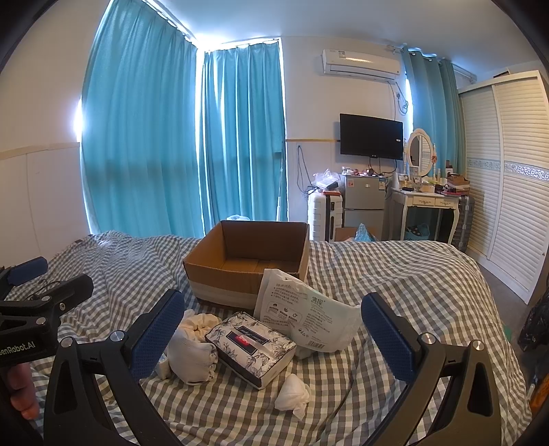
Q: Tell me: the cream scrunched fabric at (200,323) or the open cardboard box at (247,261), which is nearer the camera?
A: The cream scrunched fabric
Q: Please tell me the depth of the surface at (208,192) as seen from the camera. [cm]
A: 224.1 centimetres
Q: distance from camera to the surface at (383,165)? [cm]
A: 192.9 centimetres
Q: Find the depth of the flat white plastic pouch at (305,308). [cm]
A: 29.5 centimetres
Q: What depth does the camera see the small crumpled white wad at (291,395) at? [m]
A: 0.207 metres
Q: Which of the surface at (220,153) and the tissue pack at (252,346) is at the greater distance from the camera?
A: The surface at (220,153)
